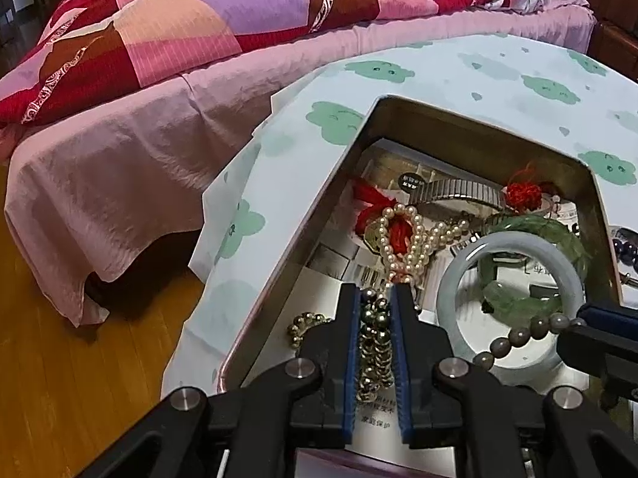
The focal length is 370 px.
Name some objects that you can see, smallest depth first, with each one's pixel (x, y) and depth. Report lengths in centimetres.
pale jade bangle: [558, 265], 15.8 cm
pearl necklace: [408, 269], 17.6 cm

